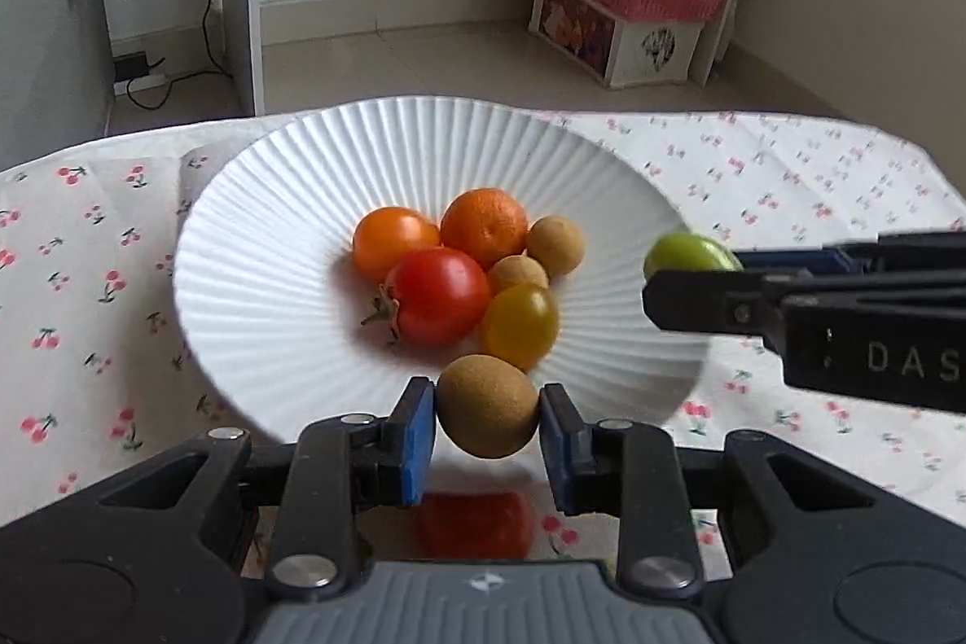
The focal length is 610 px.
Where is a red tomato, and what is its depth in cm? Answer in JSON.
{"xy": [456, 527], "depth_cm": 16.4}
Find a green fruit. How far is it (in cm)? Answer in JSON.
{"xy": [682, 251], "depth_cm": 17.8}
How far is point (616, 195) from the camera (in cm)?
27.8
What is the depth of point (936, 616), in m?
0.042
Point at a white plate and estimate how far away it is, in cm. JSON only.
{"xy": [270, 300], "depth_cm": 21.6}
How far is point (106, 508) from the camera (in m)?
0.064
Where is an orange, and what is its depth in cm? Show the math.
Position in the image: (484, 222)
Opposite edges: (450, 204), (524, 248)
Apparent span = sqrt((524 - 450)^2 + (248 - 204)^2) = 86 px
True span ≈ 3.5 cm
Distance from the camera = focal length * true span / apparent span = 610 * 3.5 / 86 = 24.8 cm
